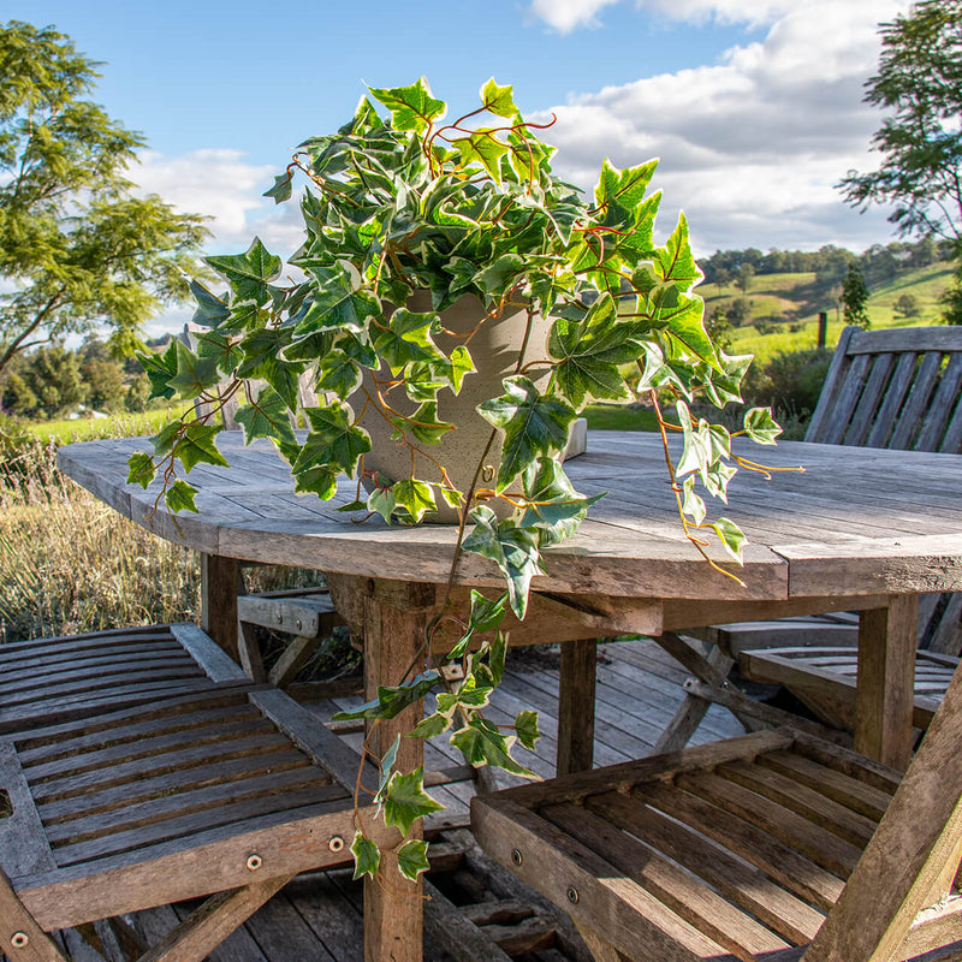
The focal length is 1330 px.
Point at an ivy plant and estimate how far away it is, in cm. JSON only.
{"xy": [370, 325], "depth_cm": 121.8}
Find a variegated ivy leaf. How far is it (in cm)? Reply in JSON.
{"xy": [526, 425], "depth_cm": 114.8}
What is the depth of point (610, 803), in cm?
156.5
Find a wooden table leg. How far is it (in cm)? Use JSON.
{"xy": [886, 681], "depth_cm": 186.8}
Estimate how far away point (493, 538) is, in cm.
116.8
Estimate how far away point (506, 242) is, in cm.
124.4
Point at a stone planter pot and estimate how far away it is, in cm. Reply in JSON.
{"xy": [457, 407], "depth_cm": 133.1}
